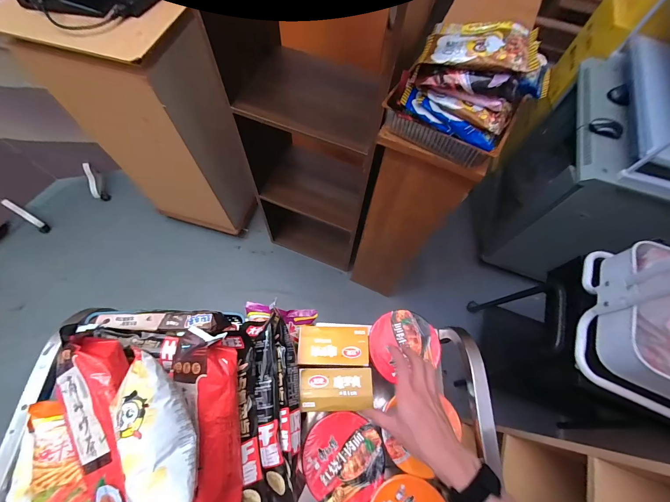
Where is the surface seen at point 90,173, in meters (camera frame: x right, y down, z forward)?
(-1.133, -0.359, 1.362)

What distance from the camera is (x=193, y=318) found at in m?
0.482

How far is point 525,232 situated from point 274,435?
44.64 inches

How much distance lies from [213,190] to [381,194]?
2.417ft

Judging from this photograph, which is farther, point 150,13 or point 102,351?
point 150,13

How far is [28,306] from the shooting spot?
1.272 meters

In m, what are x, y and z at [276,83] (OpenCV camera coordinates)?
(-0.170, -0.491, 0.862)

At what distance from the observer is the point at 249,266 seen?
1.366 m

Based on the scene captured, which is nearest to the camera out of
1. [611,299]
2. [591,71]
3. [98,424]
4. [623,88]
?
[98,424]

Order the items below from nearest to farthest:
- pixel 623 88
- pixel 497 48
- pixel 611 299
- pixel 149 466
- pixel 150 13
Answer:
pixel 149 466 < pixel 497 48 < pixel 611 299 < pixel 150 13 < pixel 623 88

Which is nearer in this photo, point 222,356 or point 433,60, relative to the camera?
point 222,356

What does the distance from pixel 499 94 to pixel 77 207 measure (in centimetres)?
174.1

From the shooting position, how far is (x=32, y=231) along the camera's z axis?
1.309 m

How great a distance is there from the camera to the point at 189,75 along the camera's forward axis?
0.928 metres

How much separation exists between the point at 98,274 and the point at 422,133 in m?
1.518

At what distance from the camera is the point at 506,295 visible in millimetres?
1158

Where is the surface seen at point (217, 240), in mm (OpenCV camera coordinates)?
(-554, -48, 1382)

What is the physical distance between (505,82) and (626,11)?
1.085 meters

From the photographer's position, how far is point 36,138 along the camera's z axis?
121.9 cm

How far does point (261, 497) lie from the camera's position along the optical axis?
40.8 centimetres

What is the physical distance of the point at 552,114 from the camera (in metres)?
1.201

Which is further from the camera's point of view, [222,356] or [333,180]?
[333,180]

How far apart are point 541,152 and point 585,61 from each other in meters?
0.364
